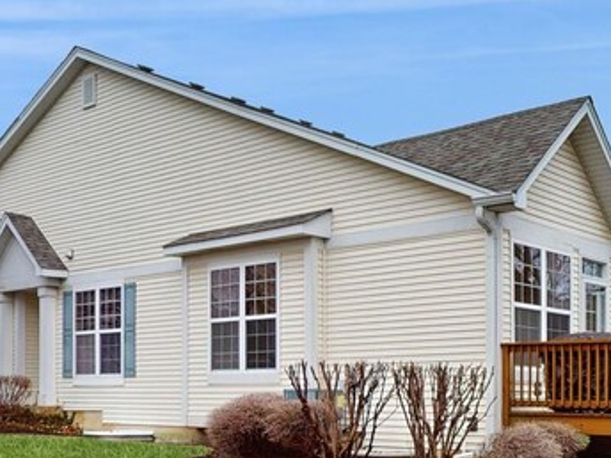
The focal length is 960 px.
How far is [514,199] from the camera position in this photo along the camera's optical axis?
11.6m

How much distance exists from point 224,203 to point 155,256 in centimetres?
179

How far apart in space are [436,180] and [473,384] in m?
3.23

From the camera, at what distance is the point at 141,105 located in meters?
17.6

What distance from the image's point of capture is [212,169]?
53.1 feet

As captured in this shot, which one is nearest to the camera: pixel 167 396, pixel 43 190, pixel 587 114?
pixel 587 114

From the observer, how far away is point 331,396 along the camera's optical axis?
36.7ft

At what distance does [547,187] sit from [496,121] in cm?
183

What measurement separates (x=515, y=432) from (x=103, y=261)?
1012 centimetres

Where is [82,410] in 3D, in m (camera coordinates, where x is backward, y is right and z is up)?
(-17.60, -3.99, -3.28)

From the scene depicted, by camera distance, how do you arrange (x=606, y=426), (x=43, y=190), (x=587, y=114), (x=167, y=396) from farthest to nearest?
(x=43, y=190)
(x=167, y=396)
(x=587, y=114)
(x=606, y=426)

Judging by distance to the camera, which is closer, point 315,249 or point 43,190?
point 315,249

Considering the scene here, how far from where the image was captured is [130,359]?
1689 centimetres

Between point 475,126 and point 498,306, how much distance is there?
4.07 metres

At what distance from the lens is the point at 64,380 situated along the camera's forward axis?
59.5ft

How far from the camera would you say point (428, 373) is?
1226 centimetres

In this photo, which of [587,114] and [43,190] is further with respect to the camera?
[43,190]

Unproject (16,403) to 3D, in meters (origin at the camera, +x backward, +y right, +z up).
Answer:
(-18.00, -5.25, -3.21)

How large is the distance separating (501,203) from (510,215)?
2.24ft

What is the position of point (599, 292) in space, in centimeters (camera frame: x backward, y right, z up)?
(-1479, 462, -98)

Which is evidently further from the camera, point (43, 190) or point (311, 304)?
point (43, 190)

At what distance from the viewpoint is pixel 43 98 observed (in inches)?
767

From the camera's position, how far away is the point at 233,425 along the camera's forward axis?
38.2 feet
